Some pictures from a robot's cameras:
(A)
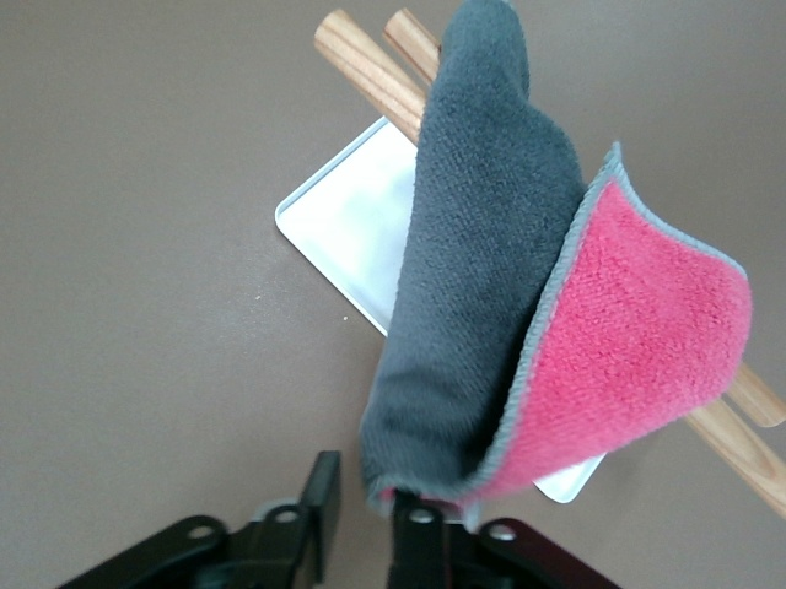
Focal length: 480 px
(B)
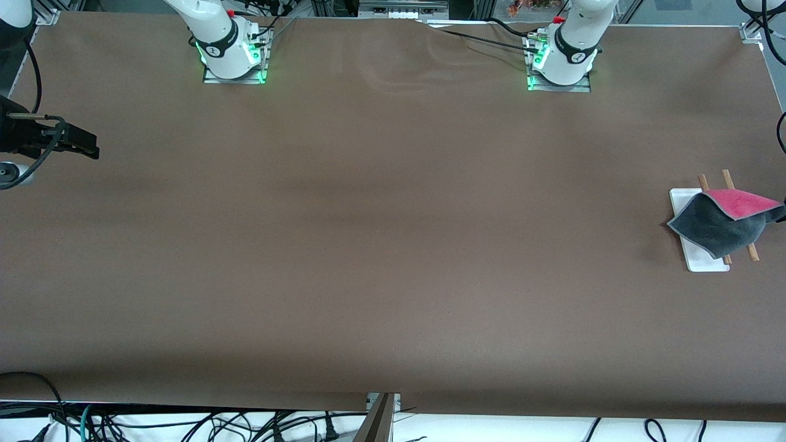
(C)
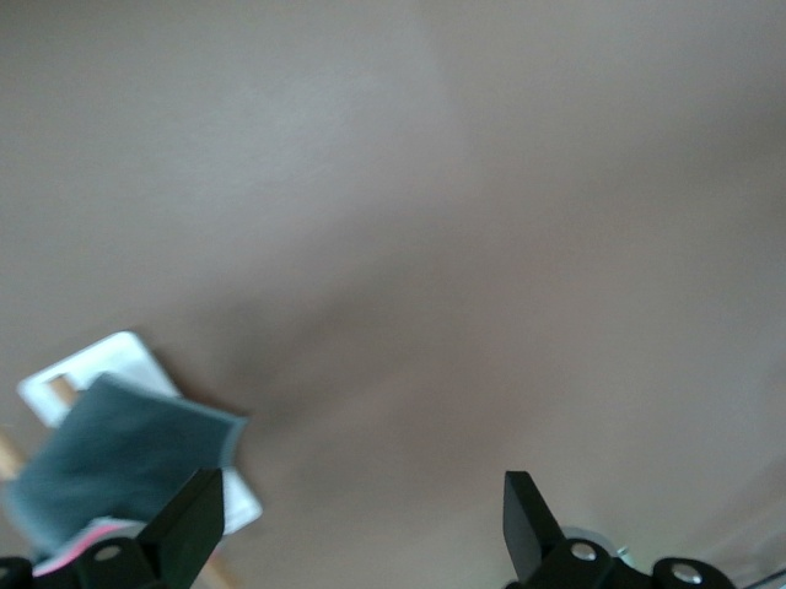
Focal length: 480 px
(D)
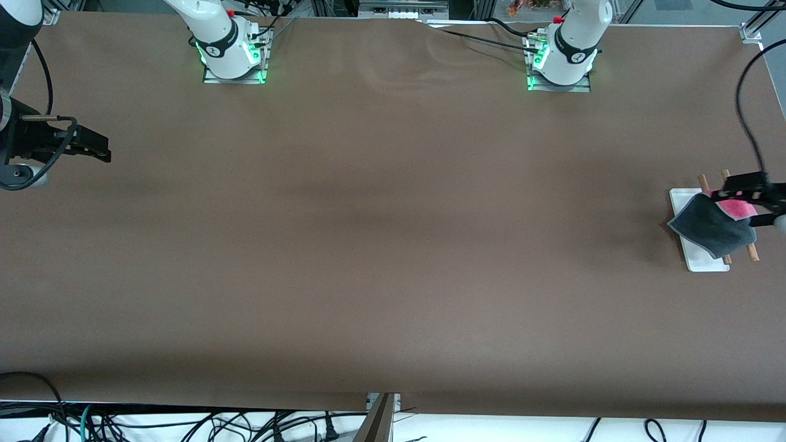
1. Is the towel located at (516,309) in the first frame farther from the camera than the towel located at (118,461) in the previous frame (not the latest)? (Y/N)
N
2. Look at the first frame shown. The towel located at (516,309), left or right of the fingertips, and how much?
4.1 centimetres to the right
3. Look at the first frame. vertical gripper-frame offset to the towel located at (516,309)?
6.3 centimetres up
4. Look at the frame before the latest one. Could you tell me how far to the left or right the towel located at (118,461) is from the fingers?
21.3 centimetres to the left
